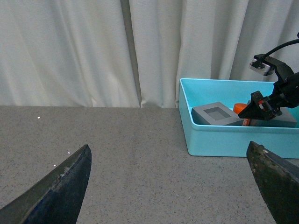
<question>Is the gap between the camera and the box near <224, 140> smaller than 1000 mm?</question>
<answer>Yes.</answer>
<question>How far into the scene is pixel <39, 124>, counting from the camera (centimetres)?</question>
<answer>Looks like 53.8 cm.</answer>
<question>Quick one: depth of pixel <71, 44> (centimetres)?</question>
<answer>52.0 cm.</answer>
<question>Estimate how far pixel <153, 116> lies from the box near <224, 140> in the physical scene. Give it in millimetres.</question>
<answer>Roughly 237 mm.</answer>
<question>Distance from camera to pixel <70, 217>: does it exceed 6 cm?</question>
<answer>Yes.</answer>
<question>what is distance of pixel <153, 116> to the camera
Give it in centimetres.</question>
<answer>58.7 cm, roughly.</answer>
